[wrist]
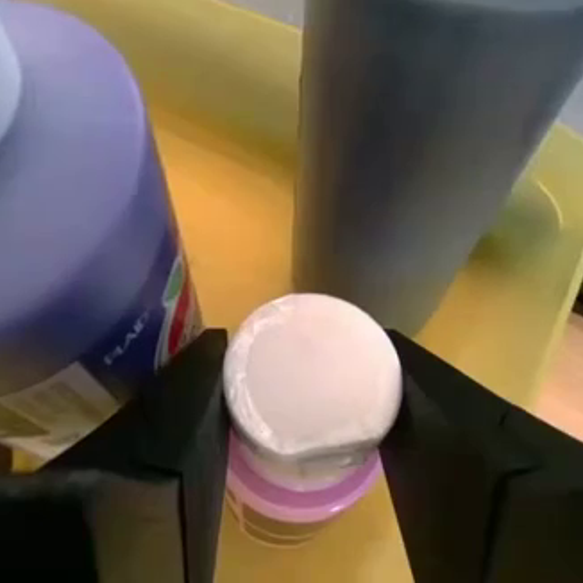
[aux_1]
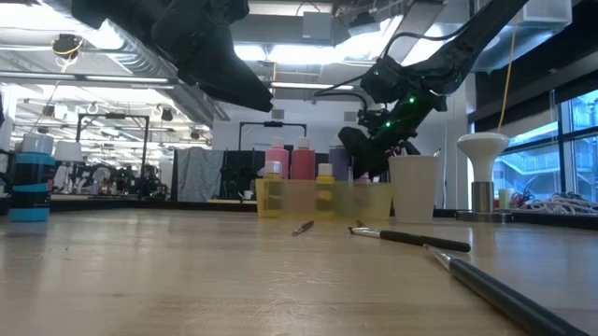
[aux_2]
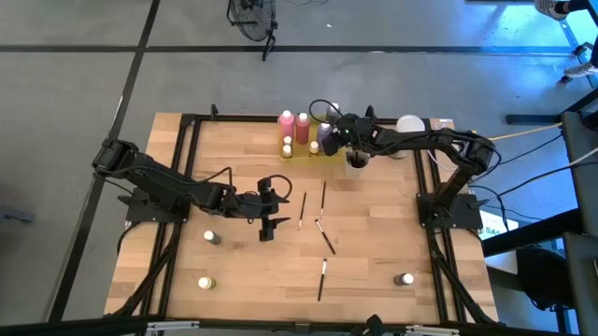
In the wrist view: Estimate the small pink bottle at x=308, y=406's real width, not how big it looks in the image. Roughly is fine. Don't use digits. two centimetres
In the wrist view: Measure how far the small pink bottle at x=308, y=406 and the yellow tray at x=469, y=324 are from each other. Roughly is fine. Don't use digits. twelve centimetres
